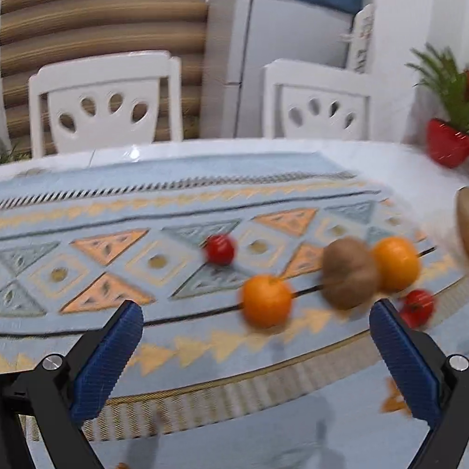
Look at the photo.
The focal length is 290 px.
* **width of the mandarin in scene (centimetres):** 4
